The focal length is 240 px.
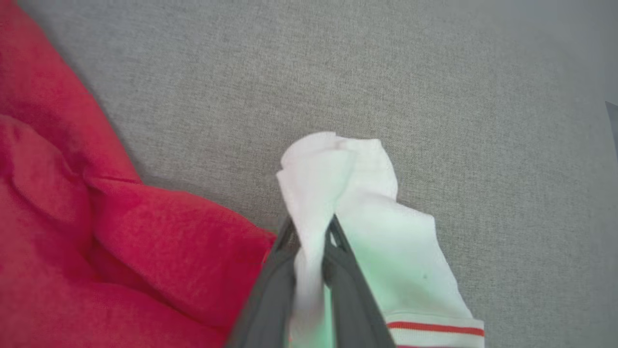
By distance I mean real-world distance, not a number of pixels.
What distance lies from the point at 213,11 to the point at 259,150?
10.3 cm

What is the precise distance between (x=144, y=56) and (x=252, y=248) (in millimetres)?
129

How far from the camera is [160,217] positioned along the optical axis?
4.22 inches

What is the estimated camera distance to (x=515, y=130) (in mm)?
184

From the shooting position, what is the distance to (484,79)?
0.19m

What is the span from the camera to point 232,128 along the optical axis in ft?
0.45

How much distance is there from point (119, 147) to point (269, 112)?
0.08 m

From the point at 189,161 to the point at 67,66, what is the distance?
0.09 m

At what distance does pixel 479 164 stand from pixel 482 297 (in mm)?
87

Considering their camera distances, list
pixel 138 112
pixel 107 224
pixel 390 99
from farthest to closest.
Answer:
pixel 390 99 > pixel 138 112 > pixel 107 224

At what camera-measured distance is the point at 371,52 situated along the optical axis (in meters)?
0.17

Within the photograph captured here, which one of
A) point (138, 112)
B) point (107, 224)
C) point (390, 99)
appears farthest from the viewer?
point (390, 99)

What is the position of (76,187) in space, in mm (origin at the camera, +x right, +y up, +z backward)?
(-101, -6, -101)

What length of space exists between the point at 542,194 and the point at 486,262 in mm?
79

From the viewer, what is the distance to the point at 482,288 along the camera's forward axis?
0.14m

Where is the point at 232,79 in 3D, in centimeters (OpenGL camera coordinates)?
(-4.5, 5.7, -14.5)

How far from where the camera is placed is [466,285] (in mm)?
143

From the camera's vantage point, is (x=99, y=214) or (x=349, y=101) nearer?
(x=99, y=214)

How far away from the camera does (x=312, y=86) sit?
6.06 inches

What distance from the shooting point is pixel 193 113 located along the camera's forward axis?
0.442 feet

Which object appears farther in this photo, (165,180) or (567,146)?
(567,146)

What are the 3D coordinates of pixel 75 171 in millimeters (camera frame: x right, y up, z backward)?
(-108, 1, -107)

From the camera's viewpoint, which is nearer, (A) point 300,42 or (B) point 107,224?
(B) point 107,224
